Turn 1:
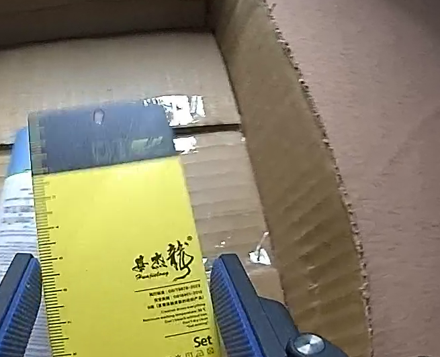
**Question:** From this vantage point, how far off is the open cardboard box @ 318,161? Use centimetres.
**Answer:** 17.0

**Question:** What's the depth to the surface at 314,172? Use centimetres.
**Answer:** 17.2

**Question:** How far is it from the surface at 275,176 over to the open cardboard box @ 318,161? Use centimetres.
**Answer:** 3.5

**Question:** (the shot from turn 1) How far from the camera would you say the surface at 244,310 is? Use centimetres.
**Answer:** 9.6

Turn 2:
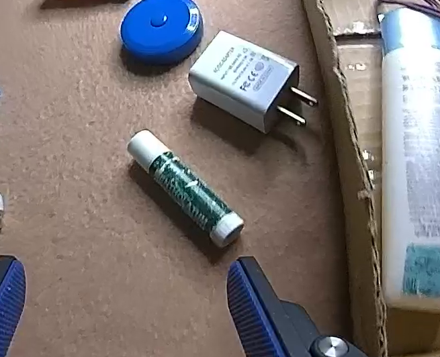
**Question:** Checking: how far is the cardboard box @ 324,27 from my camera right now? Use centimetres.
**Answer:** 16.1

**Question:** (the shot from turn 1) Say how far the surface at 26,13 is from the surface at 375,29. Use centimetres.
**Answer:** 26.0

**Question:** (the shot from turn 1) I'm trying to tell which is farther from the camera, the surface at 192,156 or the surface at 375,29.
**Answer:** surface at 375,29

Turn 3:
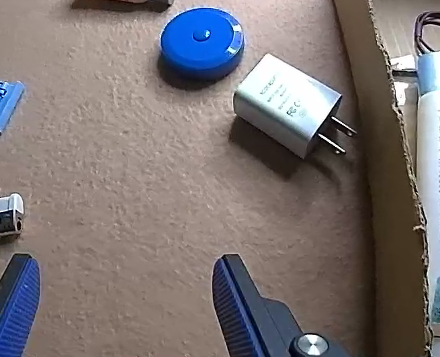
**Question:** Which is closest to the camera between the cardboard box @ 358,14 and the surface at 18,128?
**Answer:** cardboard box @ 358,14

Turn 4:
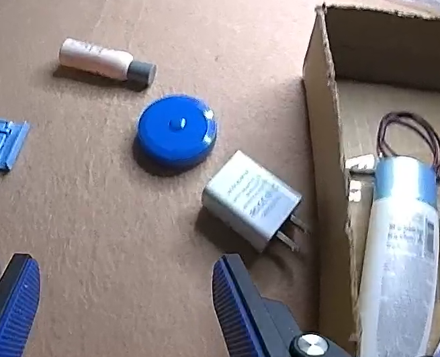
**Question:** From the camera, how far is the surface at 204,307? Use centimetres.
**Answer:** 22.0

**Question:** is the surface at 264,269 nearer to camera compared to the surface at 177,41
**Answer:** yep

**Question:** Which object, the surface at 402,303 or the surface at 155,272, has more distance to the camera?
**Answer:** surface at 155,272

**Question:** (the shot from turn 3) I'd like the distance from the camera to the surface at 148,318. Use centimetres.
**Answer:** 18.7

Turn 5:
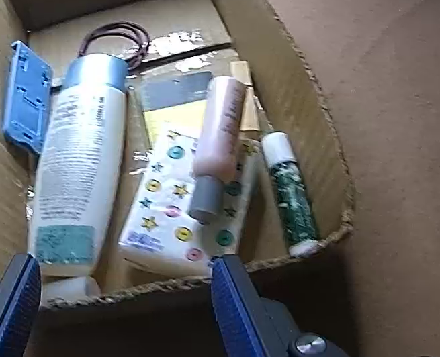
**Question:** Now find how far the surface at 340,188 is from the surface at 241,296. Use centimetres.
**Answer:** 9.1

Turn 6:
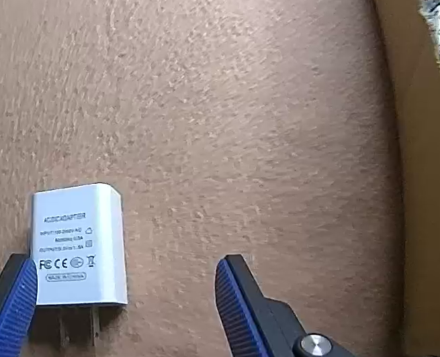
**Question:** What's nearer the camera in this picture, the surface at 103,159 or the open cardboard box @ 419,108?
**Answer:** open cardboard box @ 419,108

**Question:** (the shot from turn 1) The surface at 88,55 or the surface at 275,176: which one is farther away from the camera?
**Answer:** surface at 88,55

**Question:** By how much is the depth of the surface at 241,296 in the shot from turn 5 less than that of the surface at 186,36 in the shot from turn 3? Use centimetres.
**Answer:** 13.1

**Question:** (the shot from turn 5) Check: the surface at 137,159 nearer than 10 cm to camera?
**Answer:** nope

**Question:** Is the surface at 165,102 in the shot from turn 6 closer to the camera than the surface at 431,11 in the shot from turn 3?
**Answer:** yep

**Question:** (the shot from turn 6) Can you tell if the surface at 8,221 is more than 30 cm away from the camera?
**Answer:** nope

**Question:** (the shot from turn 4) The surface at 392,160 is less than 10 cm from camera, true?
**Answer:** nope

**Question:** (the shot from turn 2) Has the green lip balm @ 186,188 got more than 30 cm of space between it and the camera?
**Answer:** nope

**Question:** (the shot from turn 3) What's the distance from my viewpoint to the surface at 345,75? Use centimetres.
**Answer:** 23.2

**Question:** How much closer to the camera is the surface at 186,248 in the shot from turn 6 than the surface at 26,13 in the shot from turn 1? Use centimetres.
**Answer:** 5.0

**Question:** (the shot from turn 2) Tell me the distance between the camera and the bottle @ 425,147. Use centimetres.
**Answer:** 15.8

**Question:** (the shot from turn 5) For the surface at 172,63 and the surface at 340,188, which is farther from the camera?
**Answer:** surface at 172,63

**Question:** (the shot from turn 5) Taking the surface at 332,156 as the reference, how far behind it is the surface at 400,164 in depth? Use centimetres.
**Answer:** 6.0

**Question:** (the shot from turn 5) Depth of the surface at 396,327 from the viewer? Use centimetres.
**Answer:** 19.9

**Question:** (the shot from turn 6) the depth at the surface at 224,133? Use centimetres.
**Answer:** 17.9

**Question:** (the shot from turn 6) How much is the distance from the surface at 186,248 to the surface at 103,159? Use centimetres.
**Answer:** 5.6

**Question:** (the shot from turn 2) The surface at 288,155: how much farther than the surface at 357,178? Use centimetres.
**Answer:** 6.8

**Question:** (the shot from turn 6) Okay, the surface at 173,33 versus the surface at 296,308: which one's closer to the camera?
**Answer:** surface at 296,308

